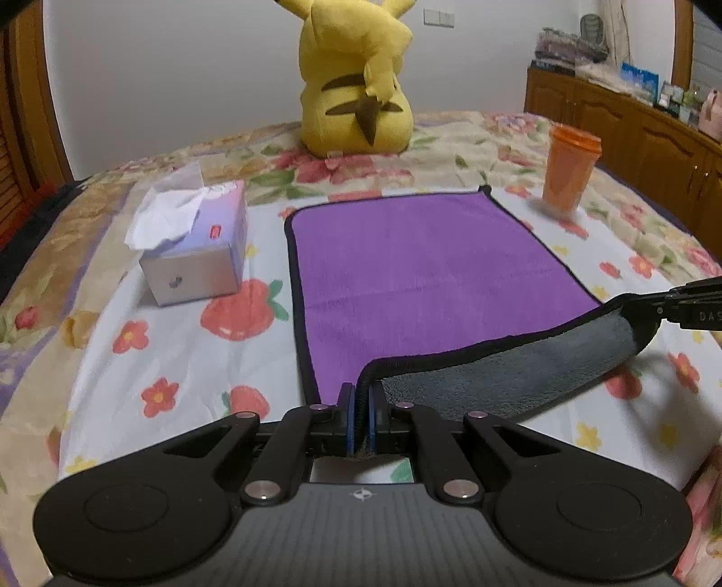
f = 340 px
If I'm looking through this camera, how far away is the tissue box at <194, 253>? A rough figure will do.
Maybe 26 cm.

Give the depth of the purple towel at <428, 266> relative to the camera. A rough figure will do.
32 cm.

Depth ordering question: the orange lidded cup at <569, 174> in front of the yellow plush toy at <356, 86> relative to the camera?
Yes.

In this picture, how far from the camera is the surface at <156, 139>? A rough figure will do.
Close to 125 cm.

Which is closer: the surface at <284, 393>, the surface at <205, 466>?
The surface at <205, 466> is nearer.

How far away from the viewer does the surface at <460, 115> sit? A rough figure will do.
Maybe 87 cm.

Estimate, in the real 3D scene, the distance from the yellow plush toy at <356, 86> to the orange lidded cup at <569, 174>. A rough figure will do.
Approximately 42 cm.

